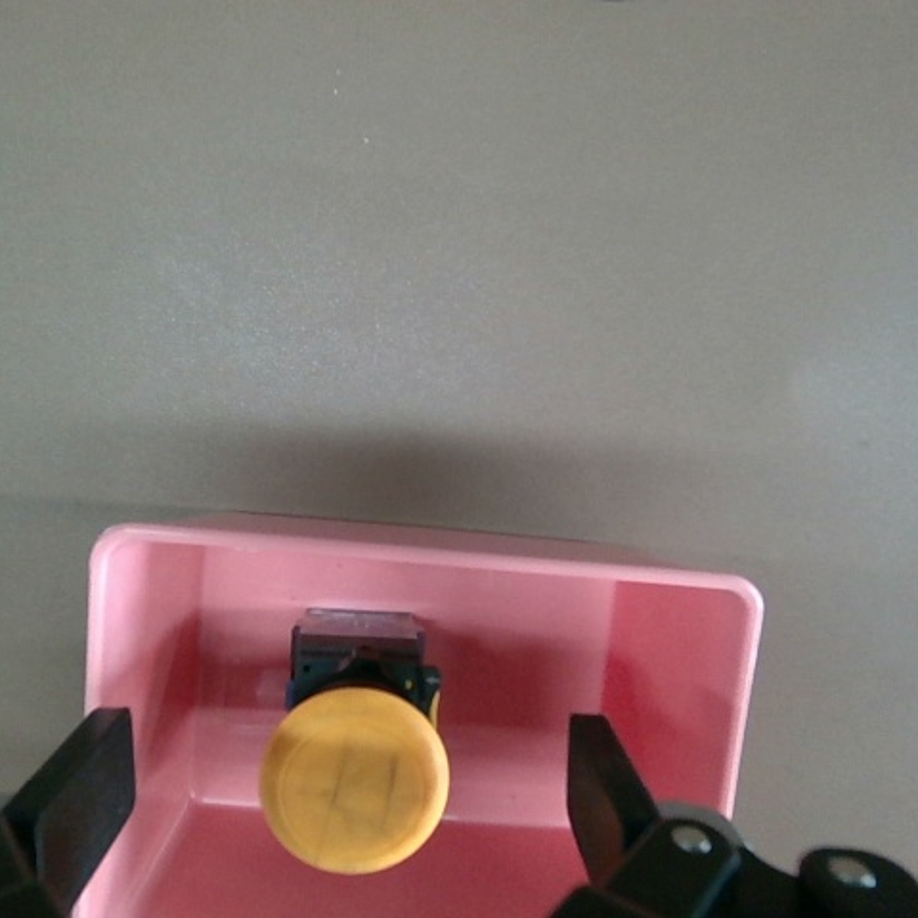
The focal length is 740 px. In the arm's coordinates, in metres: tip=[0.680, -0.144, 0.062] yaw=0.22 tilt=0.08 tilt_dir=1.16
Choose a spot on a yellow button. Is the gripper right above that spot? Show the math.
Yellow button: at (354, 777)
Spot straight below the gripper: (357, 731)
Error right in the picture: about 0.000 m
Error up in the picture: about -0.002 m
Picture right, in the arm's axes = (cos(yaw), sin(yaw)) = (cos(0.22), sin(0.22)) = (0.976, 0.218)
Picture up, in the arm's axes = (-sin(yaw), cos(yaw)) = (-0.218, 0.976)
Move = error right * picture right + error up * picture up = 0.000 * (0.976, 0.218) + (-0.002) * (-0.218, 0.976) = (0.000, -0.002) m
Goal = tip + move = (0.680, -0.144) + (0.000, -0.002) = (0.680, -0.146) m
Distance to move = sqrt(0.000^2 + (-0.002)^2) = 0.002 m
Lined up (within 0.02 m)? 0.002 < 0.02, so yes
